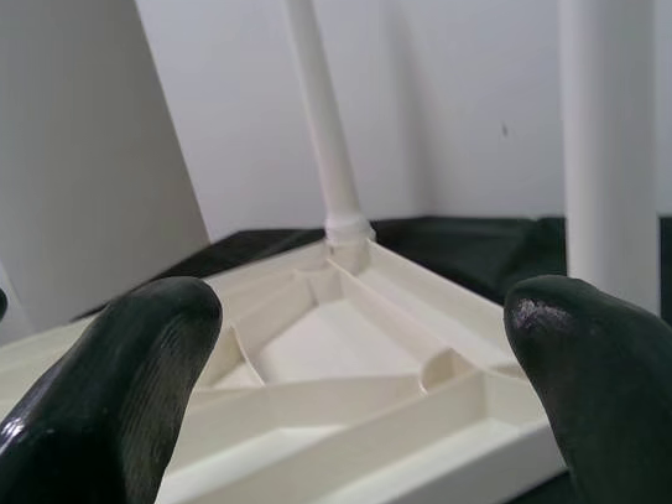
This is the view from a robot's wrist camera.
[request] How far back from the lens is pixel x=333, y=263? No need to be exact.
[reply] 47 centimetres
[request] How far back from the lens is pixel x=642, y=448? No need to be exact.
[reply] 7 centimetres
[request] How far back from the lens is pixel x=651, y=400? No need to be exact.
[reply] 7 centimetres
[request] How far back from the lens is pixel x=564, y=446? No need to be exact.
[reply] 8 centimetres
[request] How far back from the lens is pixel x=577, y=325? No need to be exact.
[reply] 8 centimetres
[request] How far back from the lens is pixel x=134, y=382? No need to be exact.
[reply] 6 centimetres
